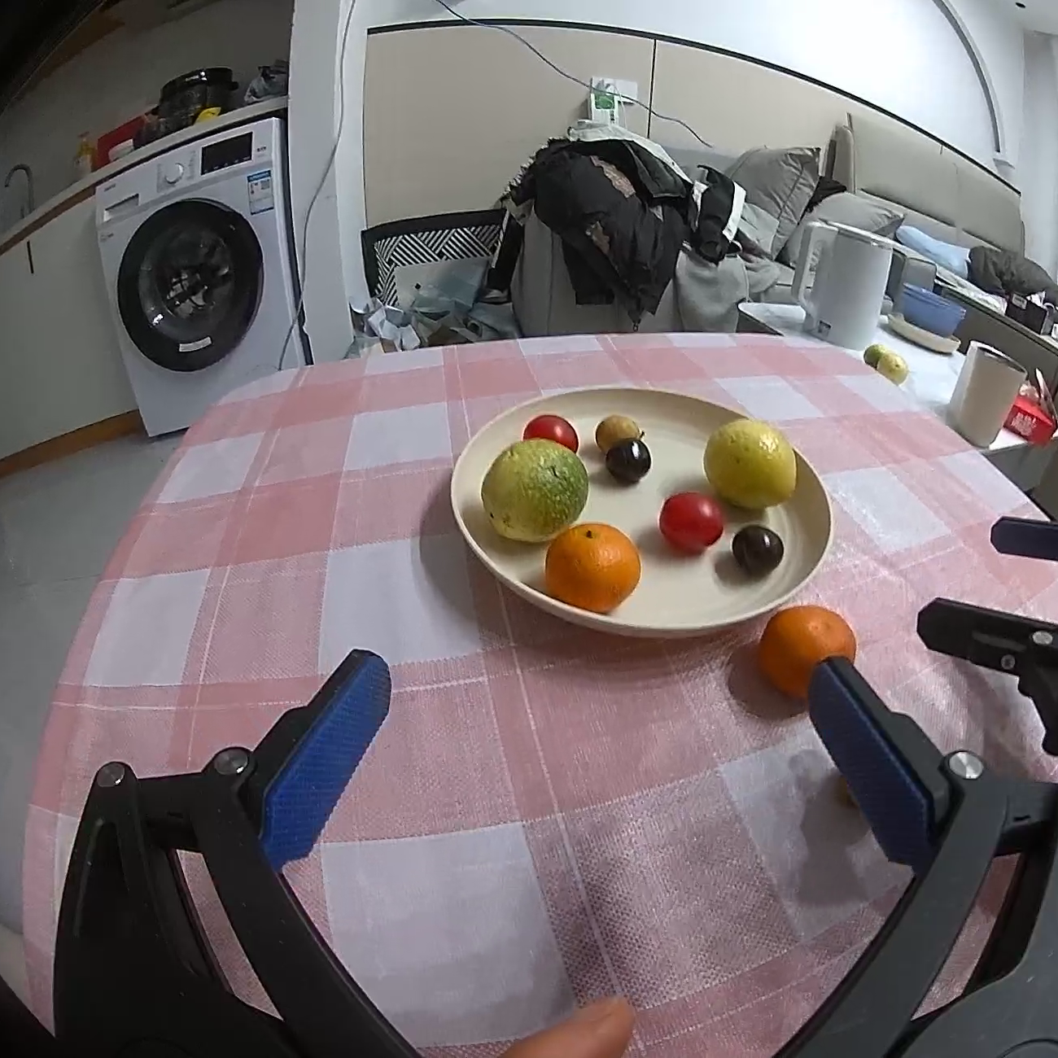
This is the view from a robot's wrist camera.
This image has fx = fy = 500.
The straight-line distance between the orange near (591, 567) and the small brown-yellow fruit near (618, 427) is 12.5cm.
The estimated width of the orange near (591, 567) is 3.9cm.
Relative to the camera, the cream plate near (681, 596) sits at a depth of 22.2cm.
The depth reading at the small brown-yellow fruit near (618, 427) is 29.4cm.
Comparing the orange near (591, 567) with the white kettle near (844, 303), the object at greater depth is the white kettle.
